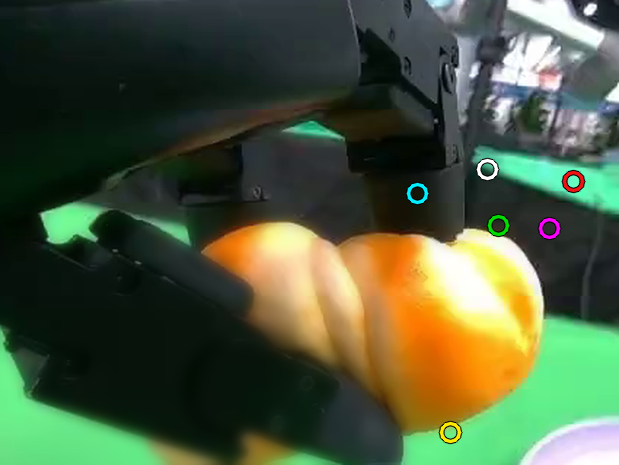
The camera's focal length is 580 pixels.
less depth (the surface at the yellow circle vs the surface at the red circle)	The surface at the yellow circle.
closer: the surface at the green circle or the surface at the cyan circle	The surface at the cyan circle.
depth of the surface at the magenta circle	88 cm.
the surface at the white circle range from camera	90 cm.
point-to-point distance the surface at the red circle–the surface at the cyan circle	87 cm.
